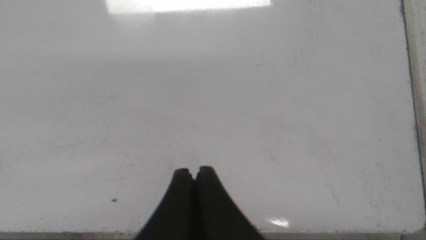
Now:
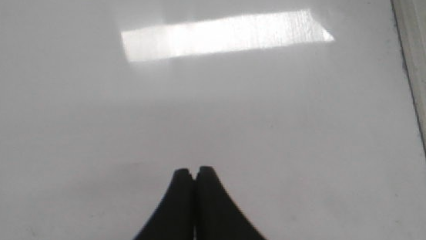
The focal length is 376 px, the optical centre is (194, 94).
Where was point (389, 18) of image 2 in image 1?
out of view
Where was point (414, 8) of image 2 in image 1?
out of view
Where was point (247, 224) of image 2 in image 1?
on the gripper
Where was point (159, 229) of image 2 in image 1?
on the gripper
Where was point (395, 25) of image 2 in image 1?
out of view
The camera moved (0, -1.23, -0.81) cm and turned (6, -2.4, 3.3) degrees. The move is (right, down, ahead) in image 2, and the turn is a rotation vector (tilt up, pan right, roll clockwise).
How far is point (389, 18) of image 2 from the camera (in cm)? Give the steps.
Match in image 1: out of view, so can't triangulate
Estimated depth: about 18.0 cm
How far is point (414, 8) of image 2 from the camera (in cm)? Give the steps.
Match in image 1: out of view, so can't triangulate
Estimated depth: about 17.9 cm
